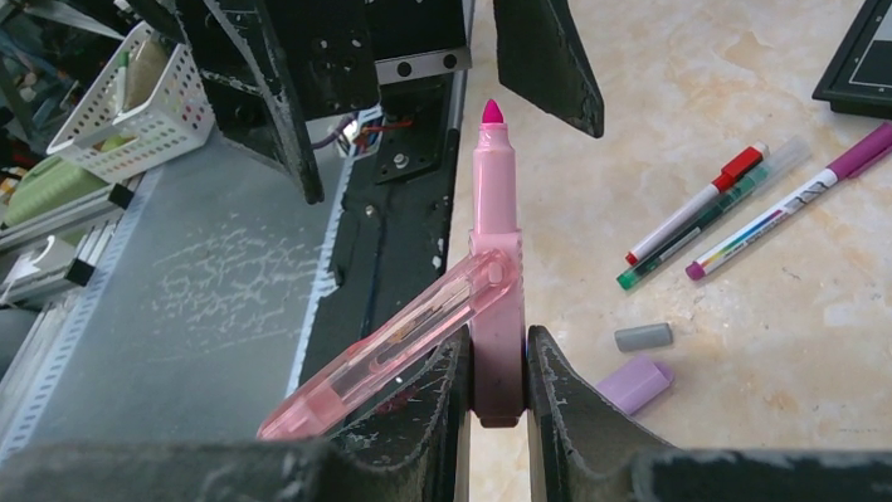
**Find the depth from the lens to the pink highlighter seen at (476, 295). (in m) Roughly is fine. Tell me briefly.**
Around 0.12 m.

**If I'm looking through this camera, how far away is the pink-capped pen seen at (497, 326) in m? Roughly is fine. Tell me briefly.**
The pink-capped pen seen at (497, 326) sits about 0.13 m away.

